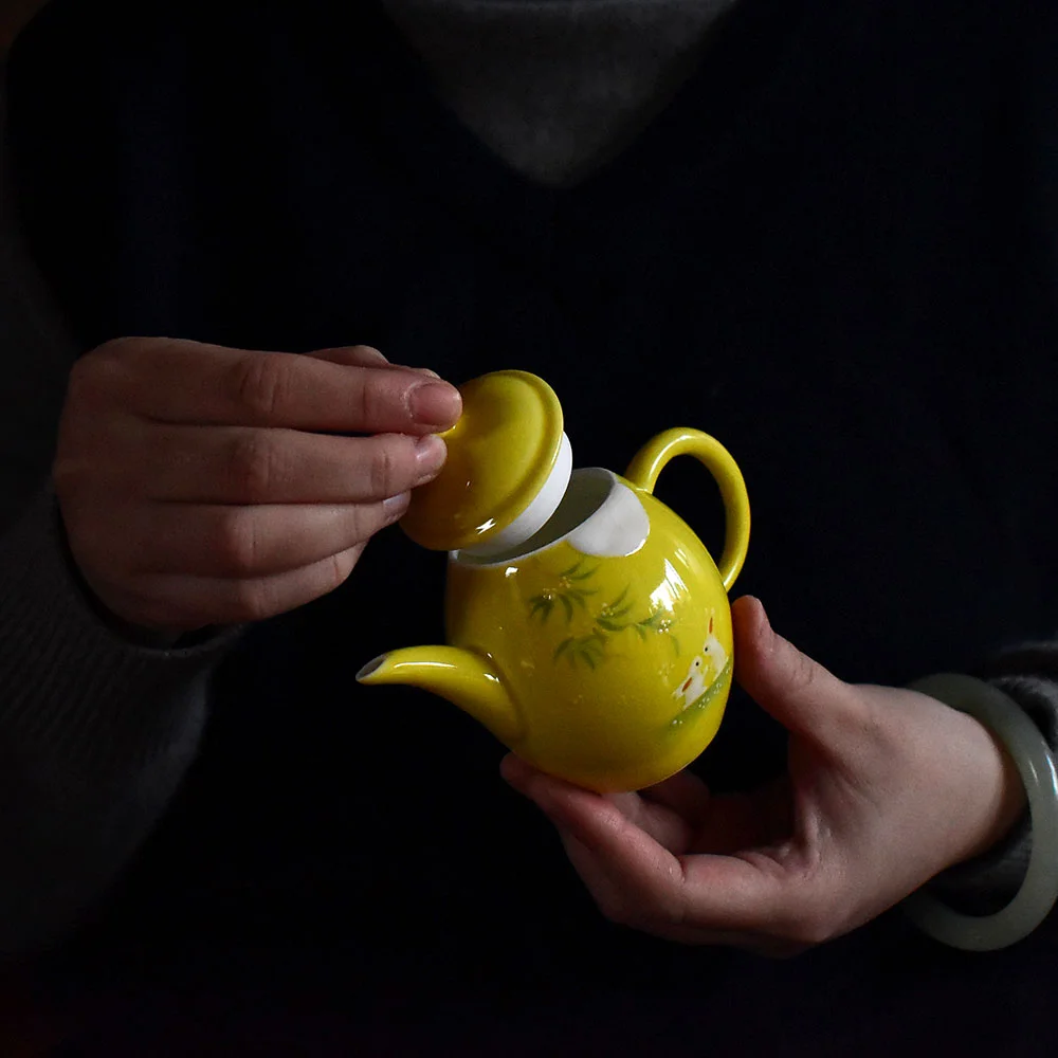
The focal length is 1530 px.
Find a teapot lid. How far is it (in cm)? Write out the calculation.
Location: (494, 469)
Edge pixels: (448, 549), (545, 382)
Span in the image = sqrt((545 - 448)**2 + (549 - 382)**2) = 193 px
Actual span ~ 4.5 cm
Distance = focal length * actual span / span in the image = 1530 * 4.5 / 193 = 35.7 cm
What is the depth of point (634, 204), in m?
0.455
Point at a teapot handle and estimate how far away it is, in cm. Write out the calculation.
Location: (724, 479)
Edge pixels: (662, 435), (747, 547)
Span in the image = sqrt((747 - 662)**2 + (547 - 435)**2) = 141 px
Actual span ~ 3.6 cm
Distance = focal length * actual span / span in the image = 1530 * 3.6 / 141 = 39.1 cm
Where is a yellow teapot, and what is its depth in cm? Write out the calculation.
Location: (572, 594)
Edge pixels: (480, 378), (655, 781)
Span in the image = sqrt((655 - 480)**2 + (781 - 378)**2) = 439 px
Actual span ~ 10.3 cm
Distance = focal length * actual span / span in the image = 1530 * 10.3 / 439 = 35.9 cm
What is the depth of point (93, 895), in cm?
45.7
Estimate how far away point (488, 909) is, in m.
0.463
